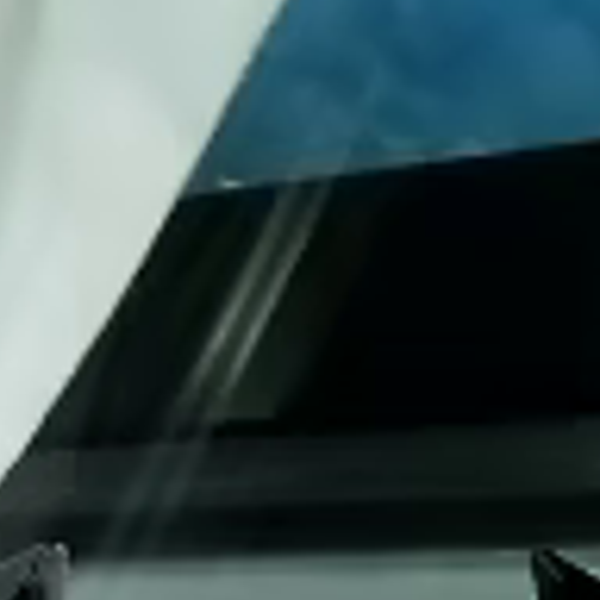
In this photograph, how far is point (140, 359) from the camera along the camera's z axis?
8.93 inches

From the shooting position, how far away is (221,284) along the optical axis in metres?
0.21

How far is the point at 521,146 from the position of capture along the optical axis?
19.1 cm

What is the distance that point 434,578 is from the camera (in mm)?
228

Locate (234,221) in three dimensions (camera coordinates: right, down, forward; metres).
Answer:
(-0.010, -0.011, 0.210)

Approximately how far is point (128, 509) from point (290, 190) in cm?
6.9

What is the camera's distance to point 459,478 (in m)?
0.22

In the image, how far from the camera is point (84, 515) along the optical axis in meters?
0.25

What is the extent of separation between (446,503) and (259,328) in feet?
0.13

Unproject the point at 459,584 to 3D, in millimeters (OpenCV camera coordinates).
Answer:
(25, 45, 226)

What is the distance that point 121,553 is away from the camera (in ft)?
0.81

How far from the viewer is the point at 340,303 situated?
0.686 ft

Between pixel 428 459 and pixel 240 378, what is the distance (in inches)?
1.24

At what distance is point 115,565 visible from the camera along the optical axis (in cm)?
25.0

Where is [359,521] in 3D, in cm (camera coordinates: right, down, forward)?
(1.0, 3.6, 22.8)

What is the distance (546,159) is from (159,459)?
0.276 ft
